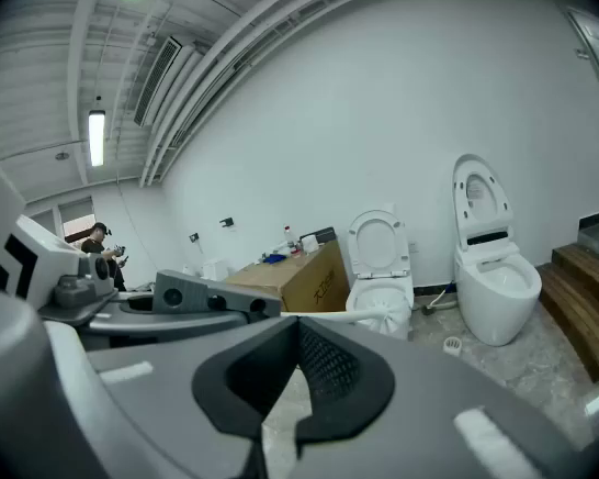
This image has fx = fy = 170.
How far does the toilet @ 377,289 lie from the point of view of this shot?
Around 0.964 m.
Which one is less deep in the scene, the surface at 403,243 or the surface at 368,135?
The surface at 403,243.
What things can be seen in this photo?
There are two toilets, a cardboard box with items on top, a person in a cap, a ceiling light, pipes, steps and parts of a robot or gripper.
How far off is the toilet @ 377,289 from the surface at 217,224?
Around 2.137 m.
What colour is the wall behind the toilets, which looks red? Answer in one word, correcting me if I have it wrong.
White
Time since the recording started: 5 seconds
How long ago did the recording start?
The recording started 5 seconds ago.
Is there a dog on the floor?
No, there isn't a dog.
